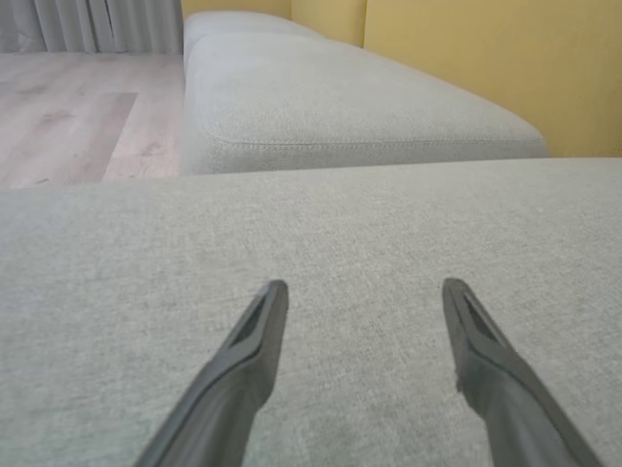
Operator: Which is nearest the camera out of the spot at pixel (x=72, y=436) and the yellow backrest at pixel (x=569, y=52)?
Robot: spot at pixel (x=72, y=436)
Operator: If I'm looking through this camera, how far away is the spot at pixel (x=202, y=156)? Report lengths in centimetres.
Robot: 51.2
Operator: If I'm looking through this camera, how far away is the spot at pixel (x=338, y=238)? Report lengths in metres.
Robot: 0.195
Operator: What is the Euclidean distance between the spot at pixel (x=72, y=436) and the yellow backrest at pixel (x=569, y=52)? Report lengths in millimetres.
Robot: 798
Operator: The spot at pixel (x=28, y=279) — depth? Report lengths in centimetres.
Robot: 16.7
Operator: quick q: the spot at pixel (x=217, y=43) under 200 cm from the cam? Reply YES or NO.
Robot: YES
